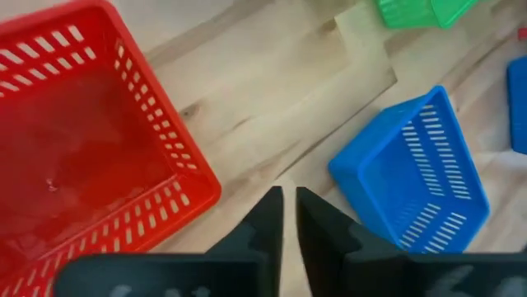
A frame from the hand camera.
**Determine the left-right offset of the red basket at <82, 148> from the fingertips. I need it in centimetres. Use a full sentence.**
The arm's lateral step to align the jaws with the red basket at <82, 148> is 12.7 centimetres left.

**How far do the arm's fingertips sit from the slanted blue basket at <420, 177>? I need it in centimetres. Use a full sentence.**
Right now, the slanted blue basket at <420, 177> is 25.4 centimetres from the gripper tips.

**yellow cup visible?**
no

